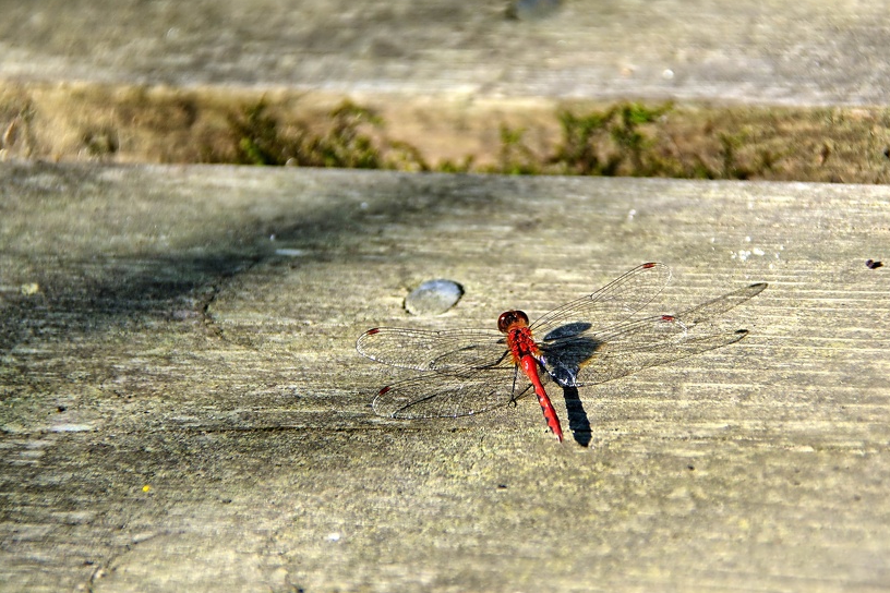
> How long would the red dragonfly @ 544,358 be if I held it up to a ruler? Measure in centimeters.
around 6.4 centimeters
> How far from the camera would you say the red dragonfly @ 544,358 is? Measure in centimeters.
21.0 centimeters from the camera.
